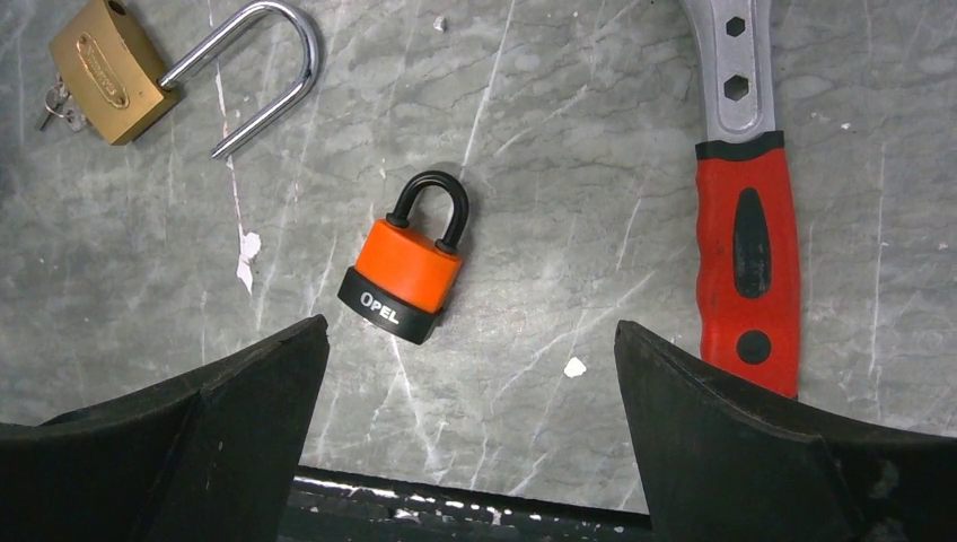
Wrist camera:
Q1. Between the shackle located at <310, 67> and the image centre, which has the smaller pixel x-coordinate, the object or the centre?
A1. the object

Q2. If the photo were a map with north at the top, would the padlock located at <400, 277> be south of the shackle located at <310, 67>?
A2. yes

